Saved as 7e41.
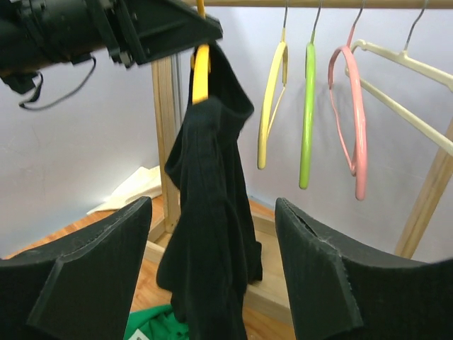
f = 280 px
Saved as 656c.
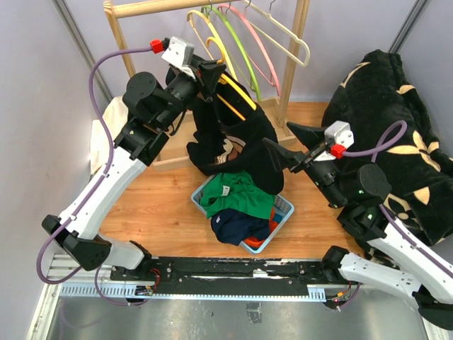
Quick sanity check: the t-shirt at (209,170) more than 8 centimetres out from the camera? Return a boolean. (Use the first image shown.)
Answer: true
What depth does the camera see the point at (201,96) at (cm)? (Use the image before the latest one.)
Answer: 19.3 centimetres
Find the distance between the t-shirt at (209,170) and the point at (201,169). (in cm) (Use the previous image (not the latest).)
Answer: 0.4 centimetres
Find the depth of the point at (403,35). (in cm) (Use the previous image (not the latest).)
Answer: 51.4 centimetres
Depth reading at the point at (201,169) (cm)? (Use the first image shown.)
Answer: 16.6 centimetres
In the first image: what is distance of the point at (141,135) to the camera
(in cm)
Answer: 93.9 centimetres
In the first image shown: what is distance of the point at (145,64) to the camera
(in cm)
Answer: 25.0 centimetres
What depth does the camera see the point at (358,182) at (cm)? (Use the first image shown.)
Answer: 29.8 centimetres
